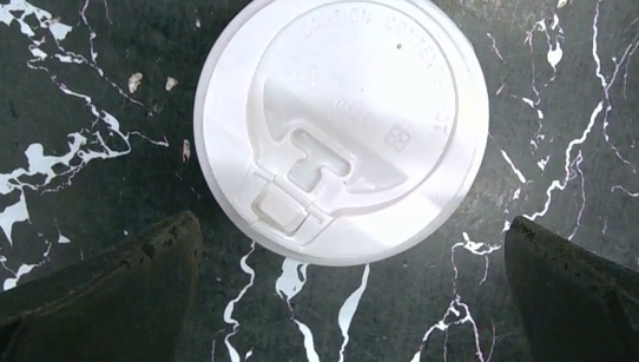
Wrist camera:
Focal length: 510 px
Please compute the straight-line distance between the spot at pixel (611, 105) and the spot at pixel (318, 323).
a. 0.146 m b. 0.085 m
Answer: a
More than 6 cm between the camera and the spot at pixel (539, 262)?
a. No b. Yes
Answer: b
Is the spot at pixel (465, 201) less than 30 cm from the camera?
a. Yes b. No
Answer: a
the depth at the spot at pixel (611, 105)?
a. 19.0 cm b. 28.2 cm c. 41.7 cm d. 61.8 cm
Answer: a
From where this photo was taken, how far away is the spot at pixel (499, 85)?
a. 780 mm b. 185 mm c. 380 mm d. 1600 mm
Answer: b
